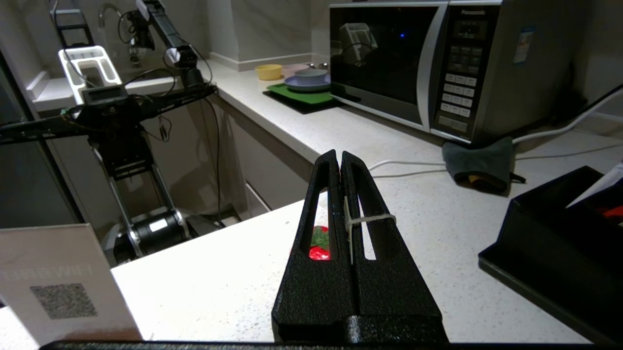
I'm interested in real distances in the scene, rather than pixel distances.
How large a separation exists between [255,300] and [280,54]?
1.436 metres

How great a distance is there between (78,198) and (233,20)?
1.105m

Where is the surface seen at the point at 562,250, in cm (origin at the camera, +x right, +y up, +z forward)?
(25.5, -7.1, 32.2)

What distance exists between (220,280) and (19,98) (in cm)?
137.2

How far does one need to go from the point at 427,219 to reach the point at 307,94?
2.288ft

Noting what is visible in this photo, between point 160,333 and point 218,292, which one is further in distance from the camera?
point 218,292

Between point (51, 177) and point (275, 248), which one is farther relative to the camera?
point (51, 177)

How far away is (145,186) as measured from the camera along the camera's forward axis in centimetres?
157.8

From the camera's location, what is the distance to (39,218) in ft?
4.584

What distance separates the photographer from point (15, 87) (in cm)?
118.7

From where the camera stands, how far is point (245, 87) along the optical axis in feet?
4.082

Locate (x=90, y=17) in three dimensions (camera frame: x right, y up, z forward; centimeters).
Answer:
(-110.3, 80.7, 155.3)

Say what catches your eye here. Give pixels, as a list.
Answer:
- thin white string (369, 219)

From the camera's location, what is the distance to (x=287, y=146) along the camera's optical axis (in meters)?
0.889

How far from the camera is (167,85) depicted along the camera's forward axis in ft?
4.578

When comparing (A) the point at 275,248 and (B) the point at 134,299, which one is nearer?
(B) the point at 134,299

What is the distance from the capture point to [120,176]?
1150 mm

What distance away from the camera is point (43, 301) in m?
0.277
